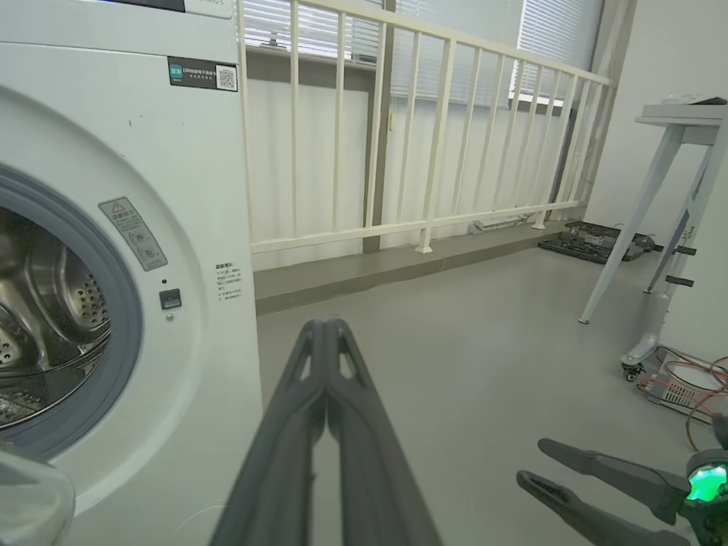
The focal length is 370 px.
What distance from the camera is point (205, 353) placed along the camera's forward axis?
42.3 cm

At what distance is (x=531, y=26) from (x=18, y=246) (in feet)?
7.164

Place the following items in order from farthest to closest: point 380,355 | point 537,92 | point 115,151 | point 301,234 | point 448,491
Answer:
point 537,92
point 301,234
point 380,355
point 448,491
point 115,151

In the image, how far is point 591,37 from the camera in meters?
2.121

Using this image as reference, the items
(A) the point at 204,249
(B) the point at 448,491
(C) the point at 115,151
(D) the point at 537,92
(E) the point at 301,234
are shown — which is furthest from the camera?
(D) the point at 537,92

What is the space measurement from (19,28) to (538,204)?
7.919 ft

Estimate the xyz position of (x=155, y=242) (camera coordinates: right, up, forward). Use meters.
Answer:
(-0.212, 0.031, 0.363)

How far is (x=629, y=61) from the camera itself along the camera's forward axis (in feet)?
7.167

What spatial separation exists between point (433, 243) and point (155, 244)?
5.215ft

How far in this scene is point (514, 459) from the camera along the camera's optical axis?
0.779m

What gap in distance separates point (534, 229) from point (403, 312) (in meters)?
1.261

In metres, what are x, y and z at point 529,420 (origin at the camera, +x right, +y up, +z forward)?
(0.380, -0.341, 0.887)

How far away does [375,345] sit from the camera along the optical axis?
115.2cm

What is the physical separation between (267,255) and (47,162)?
120.8 cm

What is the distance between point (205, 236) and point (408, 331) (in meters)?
0.946

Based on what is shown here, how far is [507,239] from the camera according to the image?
79.41 inches

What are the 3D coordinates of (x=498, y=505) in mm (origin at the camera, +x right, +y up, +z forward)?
(239, -415, 680)

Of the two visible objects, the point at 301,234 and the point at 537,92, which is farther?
the point at 537,92

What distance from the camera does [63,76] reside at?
0.269 metres

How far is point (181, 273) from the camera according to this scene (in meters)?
0.390

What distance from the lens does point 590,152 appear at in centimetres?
242.1

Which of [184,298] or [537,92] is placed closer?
[184,298]
